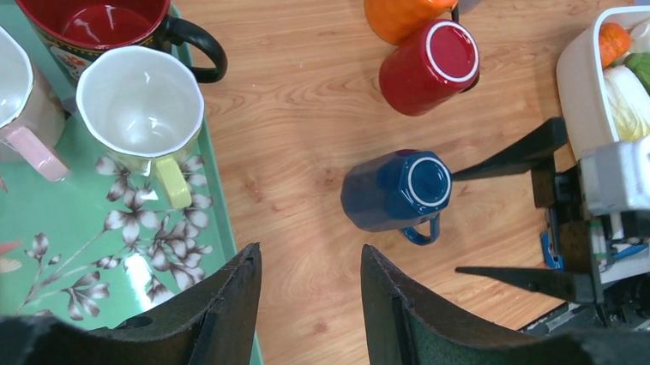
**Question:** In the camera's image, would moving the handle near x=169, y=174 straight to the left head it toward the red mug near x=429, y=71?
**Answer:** No

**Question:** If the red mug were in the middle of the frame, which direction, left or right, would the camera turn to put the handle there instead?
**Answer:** Left

